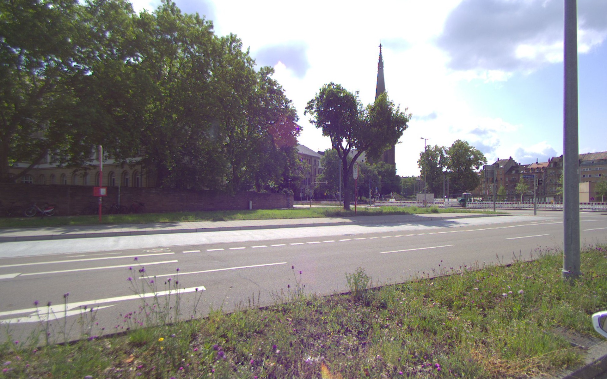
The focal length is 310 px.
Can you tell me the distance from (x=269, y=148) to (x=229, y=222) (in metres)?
25.0

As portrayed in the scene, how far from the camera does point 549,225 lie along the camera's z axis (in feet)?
50.7

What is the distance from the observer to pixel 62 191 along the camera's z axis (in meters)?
23.6

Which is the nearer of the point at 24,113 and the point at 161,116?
the point at 24,113

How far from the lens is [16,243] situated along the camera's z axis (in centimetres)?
1016

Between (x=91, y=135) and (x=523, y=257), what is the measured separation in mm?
26335

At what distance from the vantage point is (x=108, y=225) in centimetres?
1359

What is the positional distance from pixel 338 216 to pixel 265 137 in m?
19.4

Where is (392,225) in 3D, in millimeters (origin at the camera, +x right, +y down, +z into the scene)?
(4537, 1712, 16235)

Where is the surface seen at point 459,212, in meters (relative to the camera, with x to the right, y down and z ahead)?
(11.28, 1.46, 22.87)

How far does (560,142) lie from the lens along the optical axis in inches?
195

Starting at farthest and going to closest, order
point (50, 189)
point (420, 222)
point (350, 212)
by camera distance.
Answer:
point (50, 189), point (350, 212), point (420, 222)

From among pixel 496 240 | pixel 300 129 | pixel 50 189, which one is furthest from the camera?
pixel 300 129

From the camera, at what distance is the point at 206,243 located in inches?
409

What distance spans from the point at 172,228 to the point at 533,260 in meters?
12.5

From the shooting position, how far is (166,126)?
79.4 feet

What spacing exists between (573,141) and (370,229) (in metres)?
10.5

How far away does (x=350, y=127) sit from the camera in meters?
28.2

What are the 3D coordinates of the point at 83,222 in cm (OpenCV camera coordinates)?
(-1018, 136, 1423)

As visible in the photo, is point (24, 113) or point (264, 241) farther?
point (24, 113)

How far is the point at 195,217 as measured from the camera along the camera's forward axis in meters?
16.8

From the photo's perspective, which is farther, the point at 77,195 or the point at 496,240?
the point at 77,195

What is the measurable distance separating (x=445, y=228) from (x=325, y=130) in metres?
16.2
